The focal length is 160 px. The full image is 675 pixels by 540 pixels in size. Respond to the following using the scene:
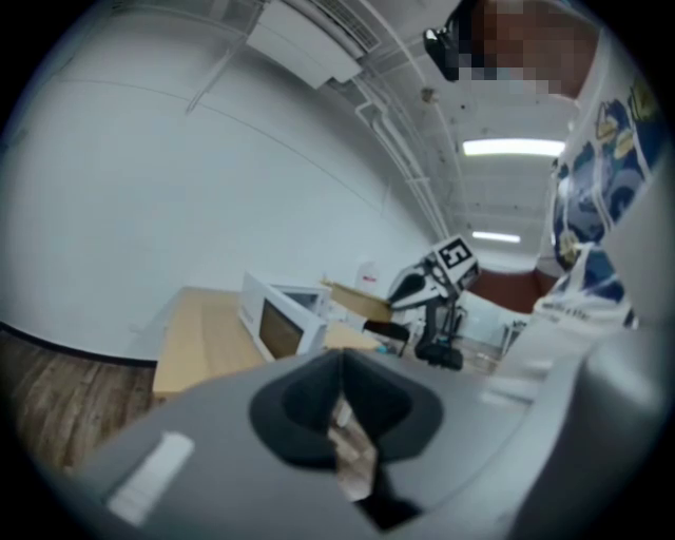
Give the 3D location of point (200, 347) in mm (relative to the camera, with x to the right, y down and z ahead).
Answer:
(-486, 273, 423)

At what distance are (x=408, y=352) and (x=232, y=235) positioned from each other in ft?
9.86

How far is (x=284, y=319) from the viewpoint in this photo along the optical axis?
42.9cm

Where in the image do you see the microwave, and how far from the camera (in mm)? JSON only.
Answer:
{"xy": [281, 321], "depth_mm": 439}

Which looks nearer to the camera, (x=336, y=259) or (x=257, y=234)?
(x=257, y=234)

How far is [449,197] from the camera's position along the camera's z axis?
11.476 feet

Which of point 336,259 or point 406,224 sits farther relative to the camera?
point 406,224

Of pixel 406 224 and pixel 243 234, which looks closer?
pixel 243 234

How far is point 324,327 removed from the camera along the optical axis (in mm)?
340

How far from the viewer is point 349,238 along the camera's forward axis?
2016mm

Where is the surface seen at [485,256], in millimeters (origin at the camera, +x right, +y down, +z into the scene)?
(4527, -410, 3888)

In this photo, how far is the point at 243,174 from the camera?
1069 millimetres

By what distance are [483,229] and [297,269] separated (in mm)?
5873

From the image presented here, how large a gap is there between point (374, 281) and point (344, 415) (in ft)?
5.18

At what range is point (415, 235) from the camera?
3465 millimetres

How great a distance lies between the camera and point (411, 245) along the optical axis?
11.184ft

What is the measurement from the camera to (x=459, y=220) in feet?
13.84

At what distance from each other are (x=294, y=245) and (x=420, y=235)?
338.7 centimetres
